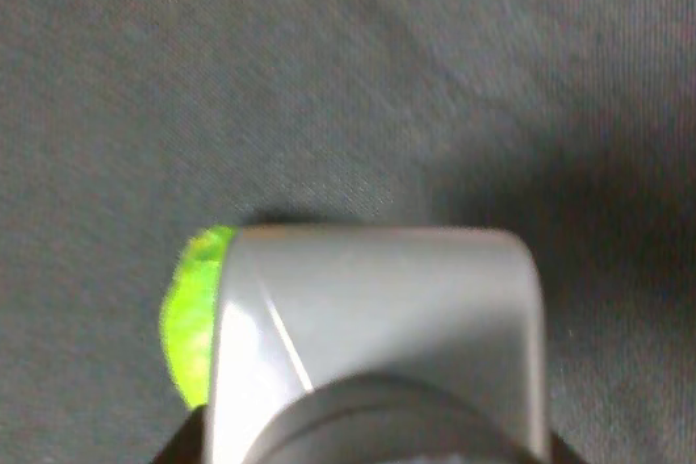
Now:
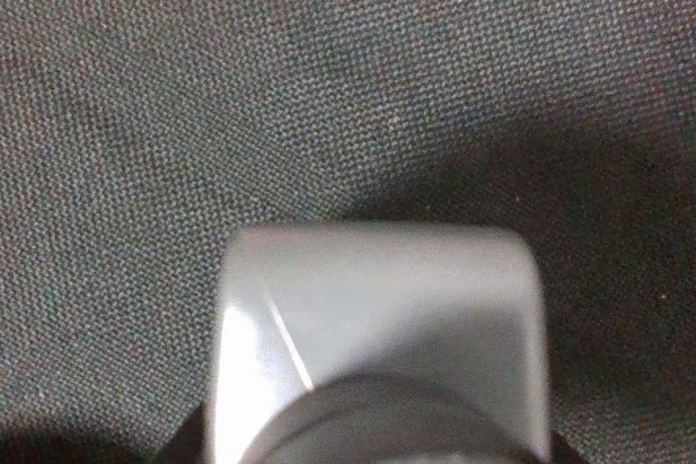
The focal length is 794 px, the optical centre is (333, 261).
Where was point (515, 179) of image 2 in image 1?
[663, 107]
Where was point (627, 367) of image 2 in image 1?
out of view
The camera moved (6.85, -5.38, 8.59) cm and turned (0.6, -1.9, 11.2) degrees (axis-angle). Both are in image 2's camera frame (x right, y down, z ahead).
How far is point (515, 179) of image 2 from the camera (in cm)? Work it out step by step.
In image 1: (663, 107)
Lens distortion: small
With the camera's turn undone = (663, 107) rotated by (-0.6, 1.9, -11.2) degrees = (657, 49)
Shift in x = 657 - 515 = 142 px
Pixels from centre = 657 - 333 = 324 px
Depth = (focal length * move right - pixels from centre * move ahead) / shift = (794 * 6.85 - 324 * 8.59) / 142 = (5438.9 - 2783.16) / 142 = 2655.74 / 142 = 18.7 cm
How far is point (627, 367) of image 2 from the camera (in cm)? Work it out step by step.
In image 1: out of view, so can't triangulate
Depth by eye ~ 19.0 cm
